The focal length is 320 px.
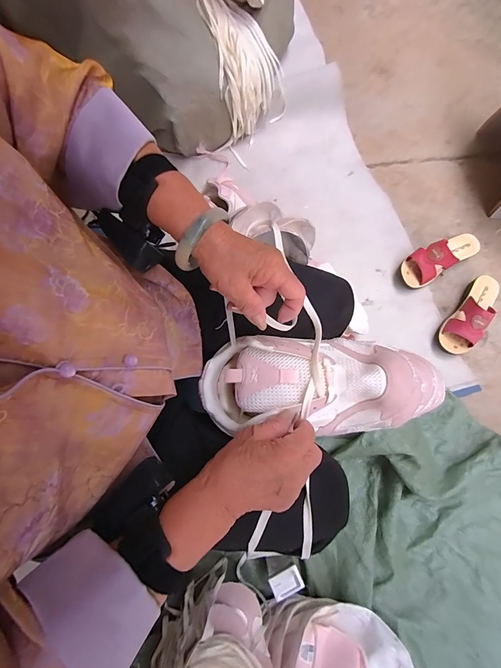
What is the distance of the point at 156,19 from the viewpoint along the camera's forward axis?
0.710 metres

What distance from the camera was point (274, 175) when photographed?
92.7 centimetres

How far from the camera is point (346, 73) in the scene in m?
1.009

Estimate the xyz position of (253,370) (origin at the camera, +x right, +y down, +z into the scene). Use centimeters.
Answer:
(0.3, 4.1, 35.7)

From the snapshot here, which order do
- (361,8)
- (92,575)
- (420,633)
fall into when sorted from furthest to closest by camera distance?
(361,8), (420,633), (92,575)

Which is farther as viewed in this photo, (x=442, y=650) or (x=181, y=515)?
(x=442, y=650)

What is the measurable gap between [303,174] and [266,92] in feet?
0.770

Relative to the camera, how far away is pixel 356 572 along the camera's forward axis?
0.644 meters

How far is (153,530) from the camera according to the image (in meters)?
0.249

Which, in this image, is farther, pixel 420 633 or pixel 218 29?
pixel 218 29

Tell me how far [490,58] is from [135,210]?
132.0cm

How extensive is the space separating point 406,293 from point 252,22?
786mm

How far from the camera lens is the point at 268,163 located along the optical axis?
0.927m

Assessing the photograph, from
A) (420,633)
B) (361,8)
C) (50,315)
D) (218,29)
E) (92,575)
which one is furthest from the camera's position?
(361,8)

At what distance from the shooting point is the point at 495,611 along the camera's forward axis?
653 mm

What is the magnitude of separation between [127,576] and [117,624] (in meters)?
0.026

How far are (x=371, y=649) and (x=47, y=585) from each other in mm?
595

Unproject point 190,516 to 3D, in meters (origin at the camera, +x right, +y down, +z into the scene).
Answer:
(-0.047, 0.144, 0.249)

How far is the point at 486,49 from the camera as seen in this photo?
3.198 feet

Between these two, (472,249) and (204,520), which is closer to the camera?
(204,520)

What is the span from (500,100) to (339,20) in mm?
583

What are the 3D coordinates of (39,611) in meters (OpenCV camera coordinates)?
(-0.137, 0.180, 0.205)

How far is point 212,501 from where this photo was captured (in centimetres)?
25.7
